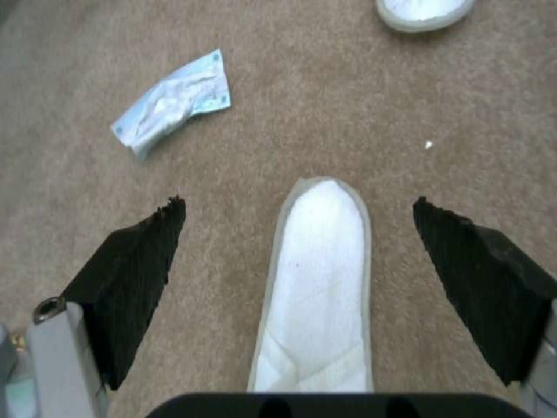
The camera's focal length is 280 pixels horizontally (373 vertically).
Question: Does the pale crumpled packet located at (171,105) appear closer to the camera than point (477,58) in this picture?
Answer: no

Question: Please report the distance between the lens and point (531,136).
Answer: 261 mm

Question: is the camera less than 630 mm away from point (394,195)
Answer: yes

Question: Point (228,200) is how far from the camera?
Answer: 323 mm

